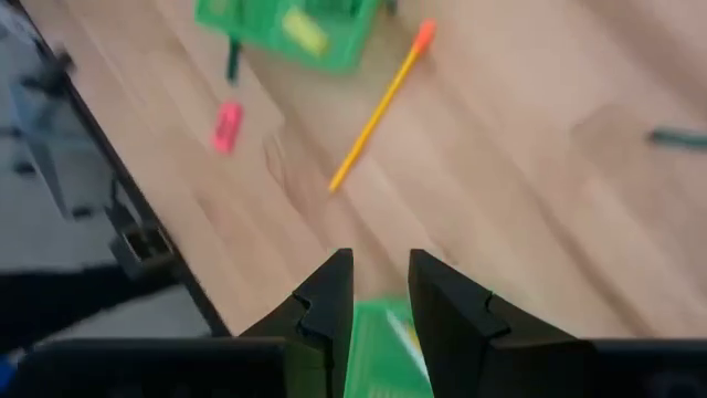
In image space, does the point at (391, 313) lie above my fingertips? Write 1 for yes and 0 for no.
0
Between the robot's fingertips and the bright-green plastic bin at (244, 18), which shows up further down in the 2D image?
The robot's fingertips
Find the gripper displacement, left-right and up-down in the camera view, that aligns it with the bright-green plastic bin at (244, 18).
Left: 11.5 cm and up: 10.1 cm
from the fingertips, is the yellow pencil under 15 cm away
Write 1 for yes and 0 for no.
0
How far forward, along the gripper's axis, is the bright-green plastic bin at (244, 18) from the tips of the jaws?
Around 29.8 cm
